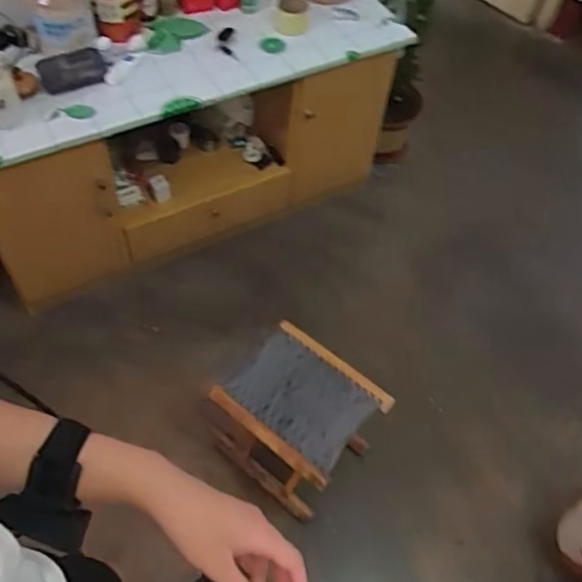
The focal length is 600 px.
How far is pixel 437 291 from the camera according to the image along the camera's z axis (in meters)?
1.856

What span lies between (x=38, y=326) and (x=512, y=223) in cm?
144.2

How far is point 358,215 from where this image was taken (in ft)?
6.435

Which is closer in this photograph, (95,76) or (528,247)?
(95,76)

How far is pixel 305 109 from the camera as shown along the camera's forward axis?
1534mm

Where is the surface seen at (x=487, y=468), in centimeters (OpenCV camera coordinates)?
(46.6, 42.3, 144.1)

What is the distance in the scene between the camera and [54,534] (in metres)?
0.454

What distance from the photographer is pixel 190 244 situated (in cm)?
167.8

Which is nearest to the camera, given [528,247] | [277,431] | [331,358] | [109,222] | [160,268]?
[277,431]

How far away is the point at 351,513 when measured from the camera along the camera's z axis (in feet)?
4.532

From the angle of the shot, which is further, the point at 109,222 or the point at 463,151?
the point at 463,151

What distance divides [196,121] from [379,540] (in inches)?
46.85

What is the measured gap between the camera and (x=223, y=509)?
46.3 centimetres

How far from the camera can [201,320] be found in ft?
5.492

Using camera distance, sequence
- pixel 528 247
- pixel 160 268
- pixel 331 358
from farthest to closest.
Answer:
pixel 528 247 > pixel 160 268 > pixel 331 358

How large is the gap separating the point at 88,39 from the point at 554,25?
1.904m

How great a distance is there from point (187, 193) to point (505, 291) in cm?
97.4

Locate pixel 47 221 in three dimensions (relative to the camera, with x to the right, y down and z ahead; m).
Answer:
(-0.569, -0.162, 1.391)

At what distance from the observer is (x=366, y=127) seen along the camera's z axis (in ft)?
5.164

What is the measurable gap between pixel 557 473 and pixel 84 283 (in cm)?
126.9

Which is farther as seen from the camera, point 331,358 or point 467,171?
point 467,171

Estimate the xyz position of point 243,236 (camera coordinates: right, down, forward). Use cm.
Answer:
(-14.1, -16.2, 178.3)

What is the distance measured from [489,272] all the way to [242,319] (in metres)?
0.766
